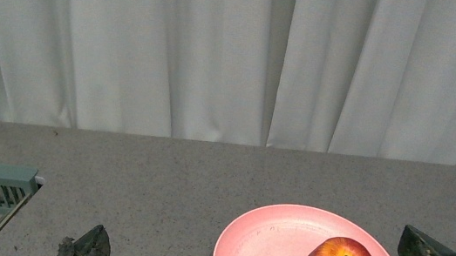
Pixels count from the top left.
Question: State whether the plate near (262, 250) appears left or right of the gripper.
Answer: Right, that's it.

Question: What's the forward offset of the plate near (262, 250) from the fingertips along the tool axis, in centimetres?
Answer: Approx. 28.0 cm.

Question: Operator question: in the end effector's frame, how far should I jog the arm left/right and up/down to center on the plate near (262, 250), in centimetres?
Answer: It's 5.1 cm to the right and 26.2 cm down.

